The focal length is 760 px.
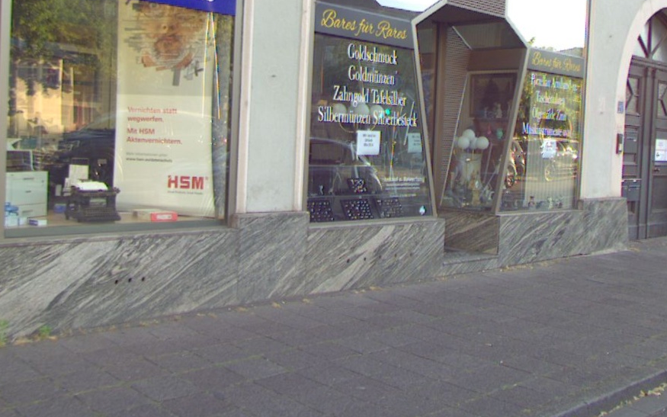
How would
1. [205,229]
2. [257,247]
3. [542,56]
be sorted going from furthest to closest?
1. [542,56]
2. [257,247]
3. [205,229]

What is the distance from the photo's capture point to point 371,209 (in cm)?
770

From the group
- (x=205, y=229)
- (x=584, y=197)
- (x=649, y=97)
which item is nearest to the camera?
(x=205, y=229)

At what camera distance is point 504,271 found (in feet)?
25.9

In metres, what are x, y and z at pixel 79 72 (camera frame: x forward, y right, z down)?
(6.72, -2.33, -1.20)

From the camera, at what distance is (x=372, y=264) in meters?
6.75

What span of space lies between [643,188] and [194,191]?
758cm

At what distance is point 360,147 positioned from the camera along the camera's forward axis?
6.69m

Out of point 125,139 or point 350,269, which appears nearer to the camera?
point 125,139

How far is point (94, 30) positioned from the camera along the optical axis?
6.76 metres

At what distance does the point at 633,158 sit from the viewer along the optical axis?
430 inches

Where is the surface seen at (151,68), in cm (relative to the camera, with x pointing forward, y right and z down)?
(575, -143, -104)

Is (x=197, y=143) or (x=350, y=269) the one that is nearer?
(x=197, y=143)

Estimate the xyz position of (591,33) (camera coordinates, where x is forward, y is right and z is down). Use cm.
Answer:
(929, 310, -204)

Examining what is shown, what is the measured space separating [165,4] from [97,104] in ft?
5.61

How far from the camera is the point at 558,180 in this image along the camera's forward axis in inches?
382

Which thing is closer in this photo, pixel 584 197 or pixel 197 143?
pixel 197 143

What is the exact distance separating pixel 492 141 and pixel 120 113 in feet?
20.5

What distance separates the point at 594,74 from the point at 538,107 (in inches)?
30.3

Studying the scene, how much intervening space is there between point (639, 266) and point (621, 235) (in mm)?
1505

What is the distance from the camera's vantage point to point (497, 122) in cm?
1064

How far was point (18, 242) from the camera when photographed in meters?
4.44

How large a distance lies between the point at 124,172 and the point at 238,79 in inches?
46.7
